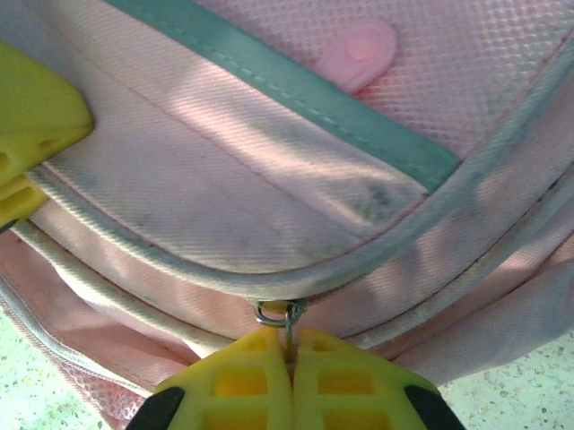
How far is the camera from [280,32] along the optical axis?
77mm

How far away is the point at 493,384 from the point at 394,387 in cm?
14.6

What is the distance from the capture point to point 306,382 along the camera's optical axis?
0.065 metres

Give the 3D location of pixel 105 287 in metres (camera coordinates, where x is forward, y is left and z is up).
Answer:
(0.107, 0.056, -0.021)

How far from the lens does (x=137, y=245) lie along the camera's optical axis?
0.270 feet

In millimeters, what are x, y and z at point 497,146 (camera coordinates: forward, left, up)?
(71, -42, 15)

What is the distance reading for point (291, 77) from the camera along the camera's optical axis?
7.6cm

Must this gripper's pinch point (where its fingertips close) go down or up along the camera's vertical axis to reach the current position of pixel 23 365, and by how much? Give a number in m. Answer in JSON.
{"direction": "down", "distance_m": 0.067}

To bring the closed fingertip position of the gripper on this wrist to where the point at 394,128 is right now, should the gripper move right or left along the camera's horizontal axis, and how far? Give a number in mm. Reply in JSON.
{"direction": "right", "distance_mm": 21}

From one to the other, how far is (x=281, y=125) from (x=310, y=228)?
2.4 cm

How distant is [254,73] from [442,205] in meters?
0.050

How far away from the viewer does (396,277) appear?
90 mm

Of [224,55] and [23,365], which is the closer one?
[224,55]

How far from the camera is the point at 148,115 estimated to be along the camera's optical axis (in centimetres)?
8.7

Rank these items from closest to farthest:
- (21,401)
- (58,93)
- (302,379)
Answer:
(302,379), (58,93), (21,401)

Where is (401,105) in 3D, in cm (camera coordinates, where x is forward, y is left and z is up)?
(7.5, -2.4, 2.4)

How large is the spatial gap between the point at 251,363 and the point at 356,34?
0.073 meters

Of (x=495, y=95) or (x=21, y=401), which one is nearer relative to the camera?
(x=495, y=95)

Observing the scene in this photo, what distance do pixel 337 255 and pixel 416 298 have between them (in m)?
0.030

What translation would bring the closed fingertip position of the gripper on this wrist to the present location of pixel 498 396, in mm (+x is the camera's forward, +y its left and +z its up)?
(78, -102, -53)

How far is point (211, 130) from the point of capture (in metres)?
0.083

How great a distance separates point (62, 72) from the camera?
0.090m

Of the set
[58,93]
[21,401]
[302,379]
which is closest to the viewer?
[302,379]

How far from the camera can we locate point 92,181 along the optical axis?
0.086 metres

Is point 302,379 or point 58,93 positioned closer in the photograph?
point 302,379

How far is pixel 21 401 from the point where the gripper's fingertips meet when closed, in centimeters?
25.1

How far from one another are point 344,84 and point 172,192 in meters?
0.047
